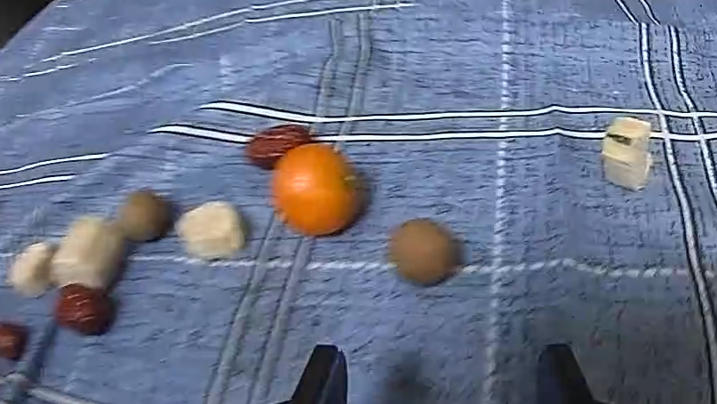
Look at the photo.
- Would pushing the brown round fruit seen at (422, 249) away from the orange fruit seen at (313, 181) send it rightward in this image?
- Yes
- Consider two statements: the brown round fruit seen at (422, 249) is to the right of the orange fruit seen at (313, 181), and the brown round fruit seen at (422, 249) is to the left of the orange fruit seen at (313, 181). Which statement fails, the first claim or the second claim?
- The second claim
